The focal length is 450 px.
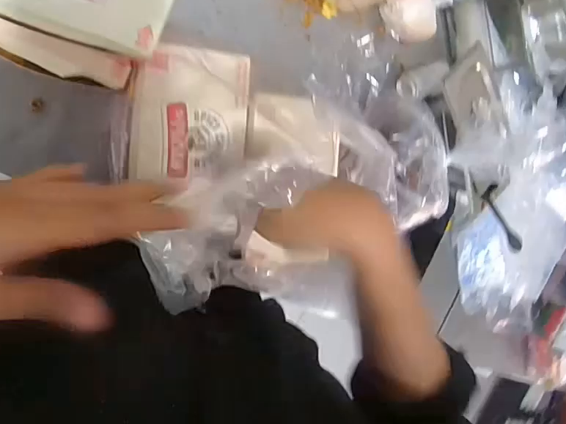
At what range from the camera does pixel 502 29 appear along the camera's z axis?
707 millimetres

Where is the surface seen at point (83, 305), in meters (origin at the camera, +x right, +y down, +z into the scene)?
(-0.077, 0.039, 0.164)

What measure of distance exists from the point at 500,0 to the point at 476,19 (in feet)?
0.565

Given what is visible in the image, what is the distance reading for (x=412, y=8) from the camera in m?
0.533

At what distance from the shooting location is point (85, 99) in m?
0.404

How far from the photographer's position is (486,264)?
763 mm

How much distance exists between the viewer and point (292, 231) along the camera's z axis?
0.961 ft

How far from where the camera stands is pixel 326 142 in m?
0.460

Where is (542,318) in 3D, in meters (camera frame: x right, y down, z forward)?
(0.681, 0.286, 1.002)

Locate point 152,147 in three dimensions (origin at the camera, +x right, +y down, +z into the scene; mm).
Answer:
(-114, -56, 381)

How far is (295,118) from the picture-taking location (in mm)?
449

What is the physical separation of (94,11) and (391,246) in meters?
0.261

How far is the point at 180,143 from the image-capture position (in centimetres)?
39.5

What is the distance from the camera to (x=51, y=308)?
0.521 ft
